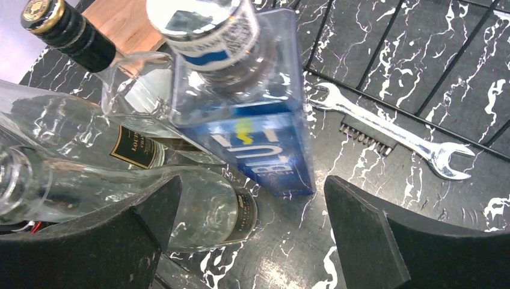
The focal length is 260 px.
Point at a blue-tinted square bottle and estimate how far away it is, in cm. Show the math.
Location: (246, 123)
Endpoints: (169, 115), (304, 100)
Apparent size = √((304 - 169)² + (115 - 100)²) = 136 px
Real size ≈ 5.8 cm
Distance from the camera = focal length × real size / apparent size = 260 × 5.8 / 136 = 11.1 cm
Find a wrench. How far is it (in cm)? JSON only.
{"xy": [434, 152], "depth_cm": 32.8}
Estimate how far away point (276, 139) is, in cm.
13.3
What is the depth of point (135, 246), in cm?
9.4
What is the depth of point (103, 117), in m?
0.302
